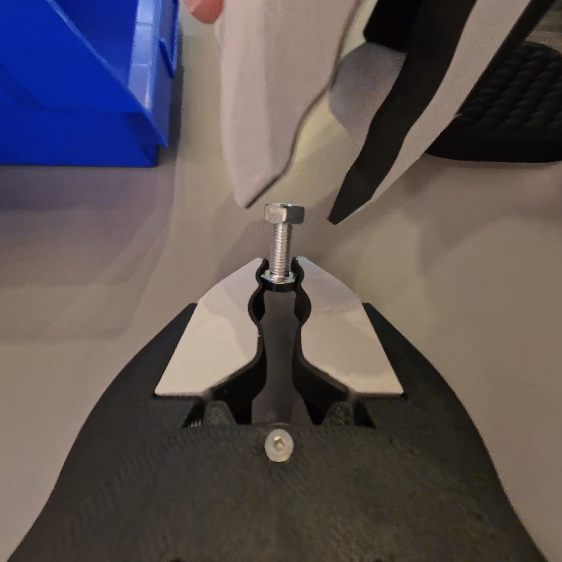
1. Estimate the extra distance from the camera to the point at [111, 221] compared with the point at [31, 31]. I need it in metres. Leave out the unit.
0.076
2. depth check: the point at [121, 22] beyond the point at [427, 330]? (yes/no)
Yes
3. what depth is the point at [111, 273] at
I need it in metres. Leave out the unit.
0.159
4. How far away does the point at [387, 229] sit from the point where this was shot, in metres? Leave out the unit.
0.185
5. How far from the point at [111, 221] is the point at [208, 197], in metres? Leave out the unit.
0.070
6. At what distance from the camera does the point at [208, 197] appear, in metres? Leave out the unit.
0.179
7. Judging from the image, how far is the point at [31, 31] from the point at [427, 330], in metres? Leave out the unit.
0.251
